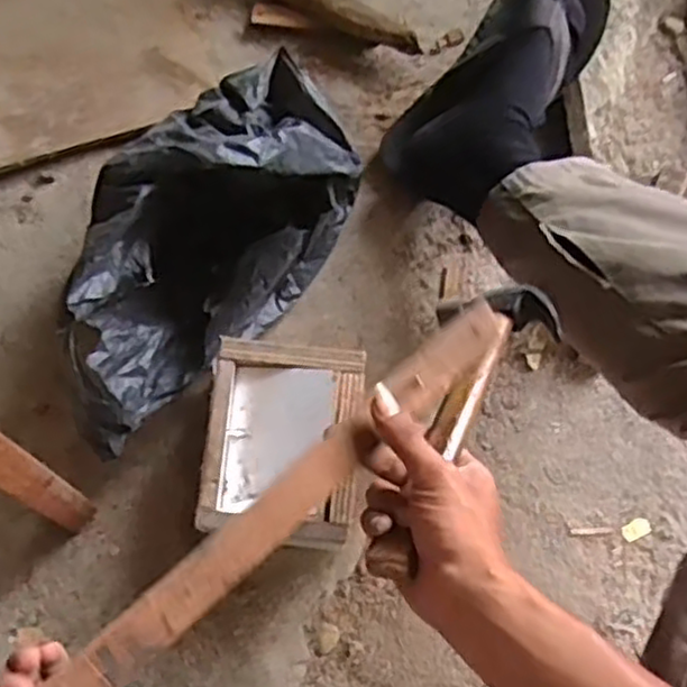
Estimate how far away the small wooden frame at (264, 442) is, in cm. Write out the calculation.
Endpoints: (318, 347), (293, 548)
Physical span ~ 16.5 cm
Apparent span = sqrt((318 - 293)**2 + (548 - 347)**2) = 203 px
Focal length ~ 790 px
Depth = focal length * physical span / apparent span = 790 * 16.5 / 203 = 64.2 cm
